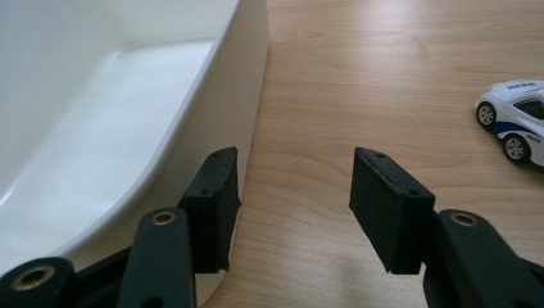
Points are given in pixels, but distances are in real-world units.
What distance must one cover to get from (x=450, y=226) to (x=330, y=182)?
4.03 inches

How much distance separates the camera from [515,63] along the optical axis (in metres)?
0.202

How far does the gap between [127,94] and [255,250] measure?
0.198m

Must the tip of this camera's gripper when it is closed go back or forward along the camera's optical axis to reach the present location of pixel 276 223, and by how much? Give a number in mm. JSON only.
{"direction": "forward", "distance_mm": 43}

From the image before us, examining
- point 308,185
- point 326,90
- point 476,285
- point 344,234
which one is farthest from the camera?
point 326,90

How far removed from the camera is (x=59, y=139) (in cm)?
23.2

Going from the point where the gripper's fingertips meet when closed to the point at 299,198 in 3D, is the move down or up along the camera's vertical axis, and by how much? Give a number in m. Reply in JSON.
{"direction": "down", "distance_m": 0.020}

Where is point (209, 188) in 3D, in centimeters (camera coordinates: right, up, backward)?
(-1.6, -0.9, -7.3)

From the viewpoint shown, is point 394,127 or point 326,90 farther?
point 326,90

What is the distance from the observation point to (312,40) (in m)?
0.266

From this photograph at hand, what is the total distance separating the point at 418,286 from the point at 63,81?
0.324 metres

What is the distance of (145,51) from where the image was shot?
301mm

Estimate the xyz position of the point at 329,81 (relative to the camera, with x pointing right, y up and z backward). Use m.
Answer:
(0.046, 0.058, -0.224)

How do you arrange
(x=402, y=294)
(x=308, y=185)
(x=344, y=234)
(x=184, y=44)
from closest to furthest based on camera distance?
(x=402, y=294), (x=344, y=234), (x=308, y=185), (x=184, y=44)

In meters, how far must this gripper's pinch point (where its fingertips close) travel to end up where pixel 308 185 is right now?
0.058

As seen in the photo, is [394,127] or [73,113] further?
[73,113]

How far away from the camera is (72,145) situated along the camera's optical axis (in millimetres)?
225

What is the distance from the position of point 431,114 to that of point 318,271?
128mm

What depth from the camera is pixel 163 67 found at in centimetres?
27.5

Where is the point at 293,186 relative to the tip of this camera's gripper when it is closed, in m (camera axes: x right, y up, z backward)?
(0.004, -0.013, -0.057)

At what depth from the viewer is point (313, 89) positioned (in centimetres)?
22.1

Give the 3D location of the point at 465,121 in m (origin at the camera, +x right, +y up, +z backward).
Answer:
(0.124, 0.021, -0.178)

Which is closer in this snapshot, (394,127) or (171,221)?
(171,221)

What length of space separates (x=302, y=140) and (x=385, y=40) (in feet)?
0.439

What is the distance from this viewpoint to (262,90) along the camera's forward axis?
231 millimetres

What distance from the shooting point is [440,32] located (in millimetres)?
240

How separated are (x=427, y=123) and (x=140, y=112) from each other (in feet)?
0.728
